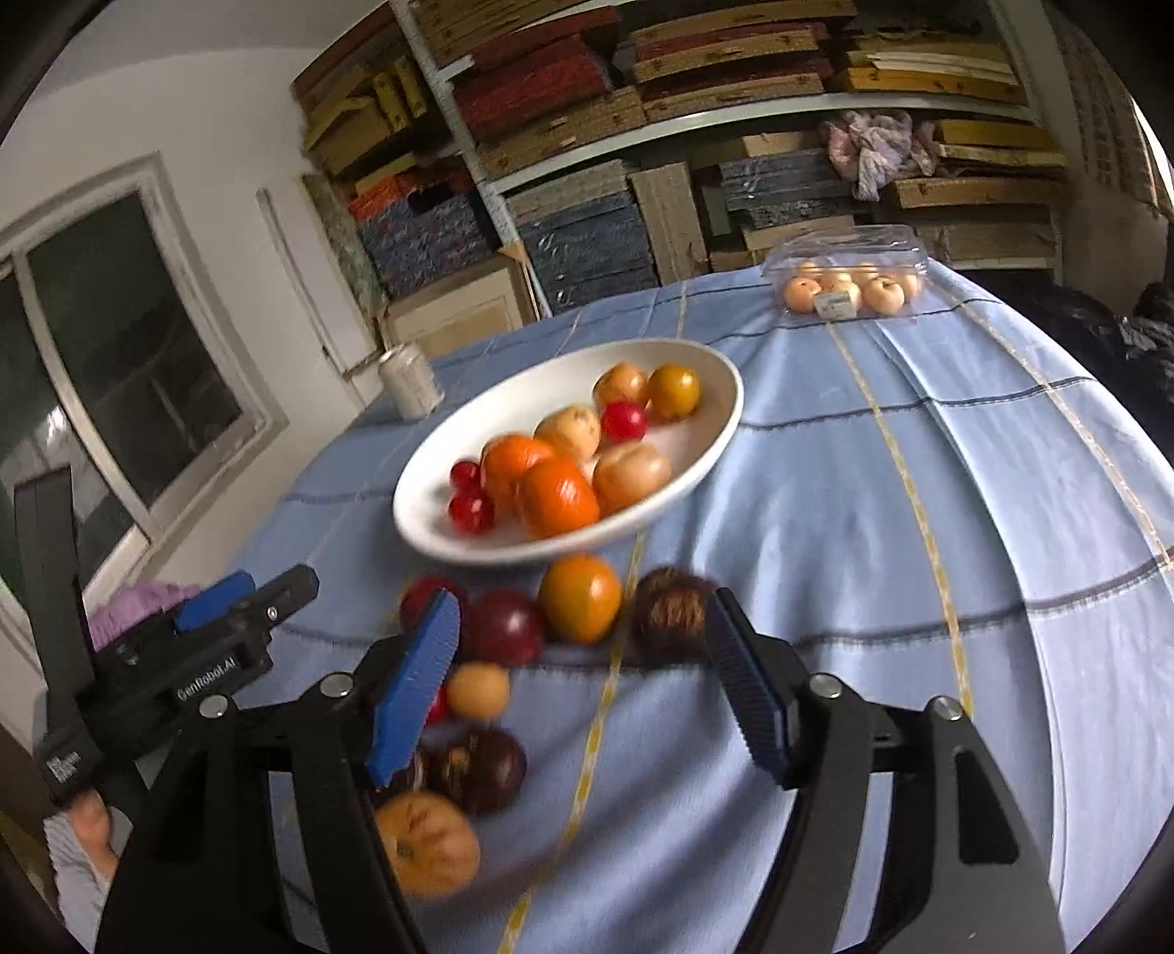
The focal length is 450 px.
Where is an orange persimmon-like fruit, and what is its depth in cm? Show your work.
Location: (580, 599)
Opposite edges: (562, 558), (602, 639)
Apparent size = √((602 - 562)² + (639 - 558)²) = 90 px
Real size ≈ 4.1 cm
Distance = focal length × real size / apparent size = 450 × 4.1 / 90 = 20.5 cm
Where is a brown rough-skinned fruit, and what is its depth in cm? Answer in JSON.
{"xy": [672, 617], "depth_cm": 17.6}
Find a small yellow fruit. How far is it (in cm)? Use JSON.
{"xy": [478, 690], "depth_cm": 17.9}
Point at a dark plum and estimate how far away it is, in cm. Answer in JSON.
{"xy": [503, 628], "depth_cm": 19.0}
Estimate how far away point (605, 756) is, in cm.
15.6
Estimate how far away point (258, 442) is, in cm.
119.5
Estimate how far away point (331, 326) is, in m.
1.404
